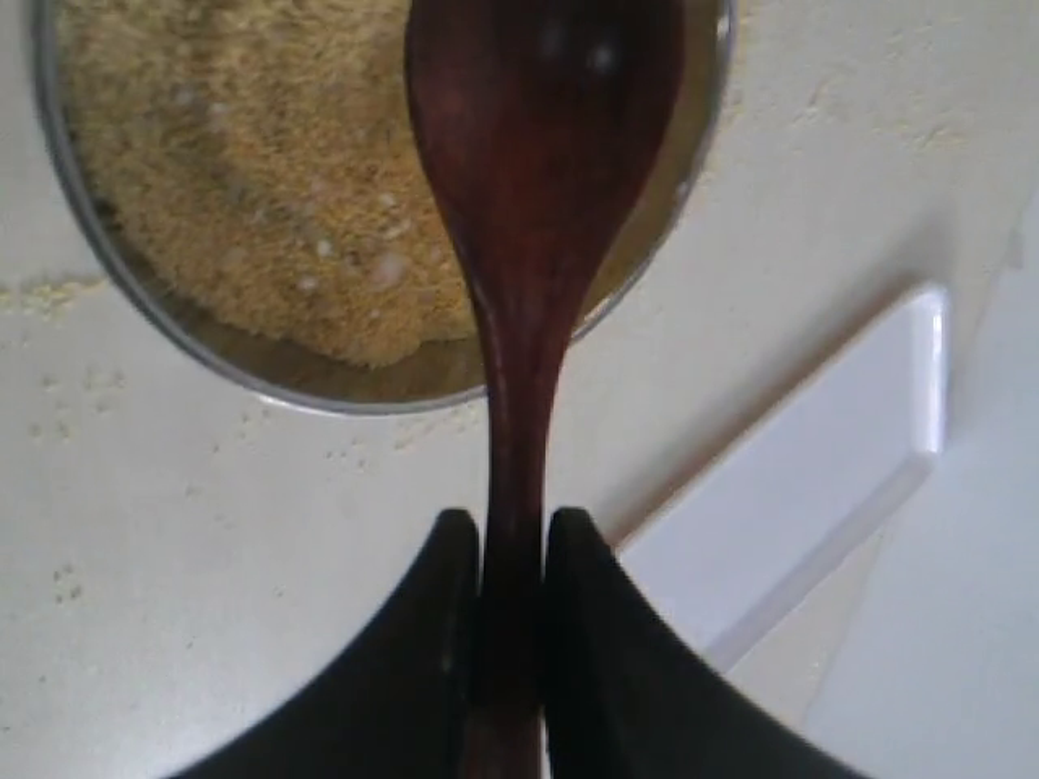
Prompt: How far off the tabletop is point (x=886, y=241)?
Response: Its height is 0 millimeters.

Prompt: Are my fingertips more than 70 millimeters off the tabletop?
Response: Yes

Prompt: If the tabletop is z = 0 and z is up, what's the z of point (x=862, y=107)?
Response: It's 0 millimeters up.

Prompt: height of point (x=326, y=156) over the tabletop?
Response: Its height is 42 millimeters.

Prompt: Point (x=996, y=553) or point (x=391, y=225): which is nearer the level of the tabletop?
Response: Point (x=391, y=225) is lower.

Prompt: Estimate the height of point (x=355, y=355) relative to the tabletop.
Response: It's 52 millimeters up.

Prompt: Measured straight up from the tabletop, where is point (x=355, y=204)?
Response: Its height is 44 millimeters.

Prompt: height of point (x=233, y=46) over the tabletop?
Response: Its height is 44 millimeters.

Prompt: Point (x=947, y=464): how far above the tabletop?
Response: It's 16 millimeters up.

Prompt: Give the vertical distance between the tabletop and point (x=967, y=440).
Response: It's 21 millimeters up.

